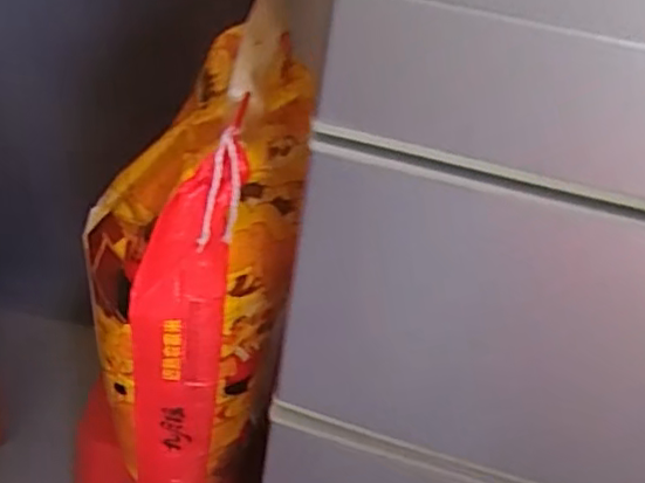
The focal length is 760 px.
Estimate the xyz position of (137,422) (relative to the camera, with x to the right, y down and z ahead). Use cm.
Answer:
(-21.6, 21.2, 85.4)

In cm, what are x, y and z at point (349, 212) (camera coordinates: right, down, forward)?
(1.9, -2.1, 62.2)

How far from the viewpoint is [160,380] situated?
79.3cm

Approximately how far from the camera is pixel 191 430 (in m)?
0.859

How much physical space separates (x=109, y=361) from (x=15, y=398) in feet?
2.268

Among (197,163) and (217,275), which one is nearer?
(197,163)

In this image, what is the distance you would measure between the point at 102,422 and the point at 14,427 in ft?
1.516

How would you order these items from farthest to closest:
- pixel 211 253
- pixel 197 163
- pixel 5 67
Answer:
pixel 5 67 → pixel 211 253 → pixel 197 163

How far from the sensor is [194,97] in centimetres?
83.7

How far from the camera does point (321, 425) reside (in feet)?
2.399

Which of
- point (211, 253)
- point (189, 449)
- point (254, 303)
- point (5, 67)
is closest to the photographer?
point (211, 253)

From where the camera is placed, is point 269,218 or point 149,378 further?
point 149,378

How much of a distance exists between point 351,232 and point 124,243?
0.227 meters

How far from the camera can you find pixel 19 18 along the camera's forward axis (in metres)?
1.377

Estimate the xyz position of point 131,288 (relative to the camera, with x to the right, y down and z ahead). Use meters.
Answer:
(-0.182, 0.044, 0.707)

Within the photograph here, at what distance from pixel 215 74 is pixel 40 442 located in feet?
2.886

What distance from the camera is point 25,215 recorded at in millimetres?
1427

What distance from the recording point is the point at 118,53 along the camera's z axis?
1351mm

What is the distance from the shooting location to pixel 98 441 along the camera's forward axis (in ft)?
3.353

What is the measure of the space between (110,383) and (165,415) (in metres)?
0.074

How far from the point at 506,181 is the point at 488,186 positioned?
0.044 ft

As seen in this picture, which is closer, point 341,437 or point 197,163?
point 197,163

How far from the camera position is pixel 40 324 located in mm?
1479
